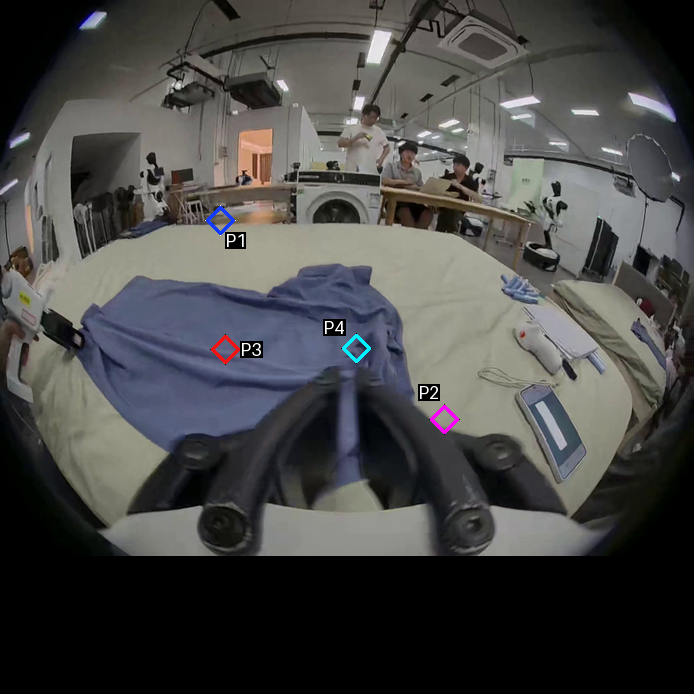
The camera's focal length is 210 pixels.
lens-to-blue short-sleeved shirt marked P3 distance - 24.3 cm
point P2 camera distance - 18.1 cm
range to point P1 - 168.0 cm
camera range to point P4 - 26.7 cm
